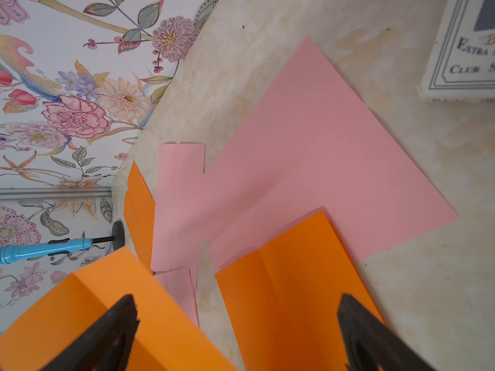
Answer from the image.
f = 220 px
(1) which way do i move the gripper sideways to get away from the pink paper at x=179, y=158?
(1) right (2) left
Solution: (1) right
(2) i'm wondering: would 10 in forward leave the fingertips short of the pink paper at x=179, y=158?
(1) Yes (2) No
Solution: (1) Yes
